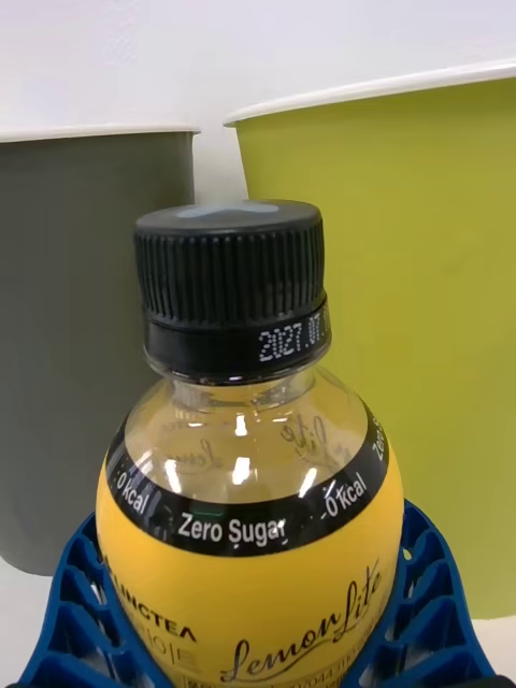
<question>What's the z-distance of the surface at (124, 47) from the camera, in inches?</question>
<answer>10.2 in.</answer>
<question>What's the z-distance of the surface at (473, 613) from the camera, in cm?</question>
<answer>20.3 cm.</answer>
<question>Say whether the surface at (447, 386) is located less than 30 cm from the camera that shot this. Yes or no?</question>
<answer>Yes.</answer>
